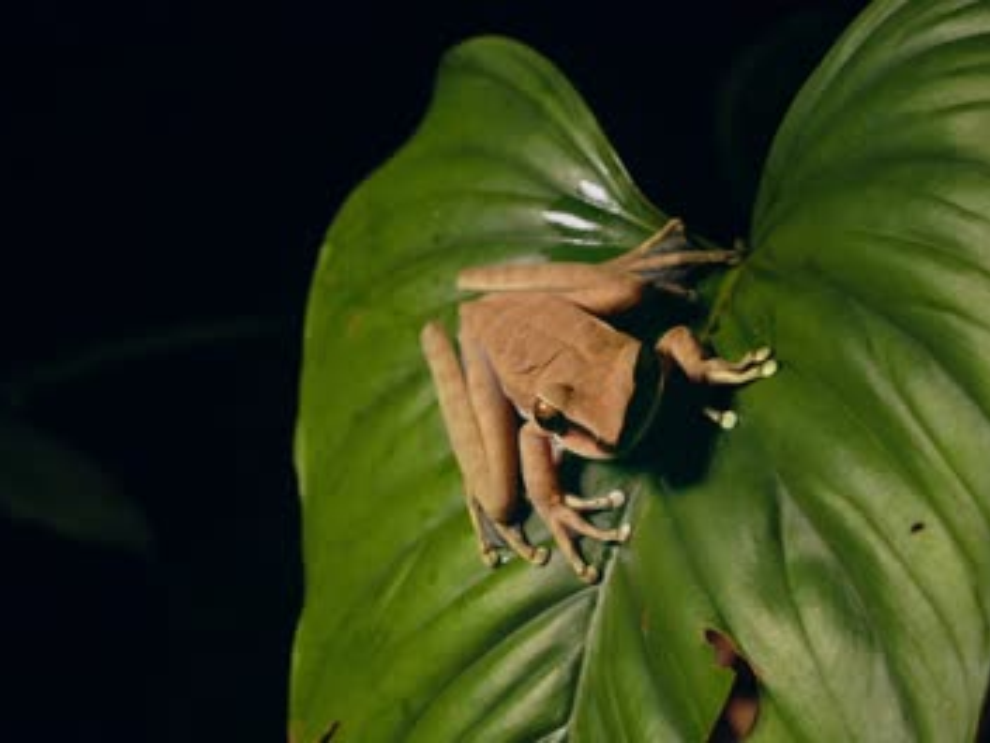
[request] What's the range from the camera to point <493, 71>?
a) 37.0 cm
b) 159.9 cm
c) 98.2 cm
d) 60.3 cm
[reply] a
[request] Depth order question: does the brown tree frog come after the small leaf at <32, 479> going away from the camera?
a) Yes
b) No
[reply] b
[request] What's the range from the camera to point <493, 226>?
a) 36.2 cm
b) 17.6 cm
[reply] a
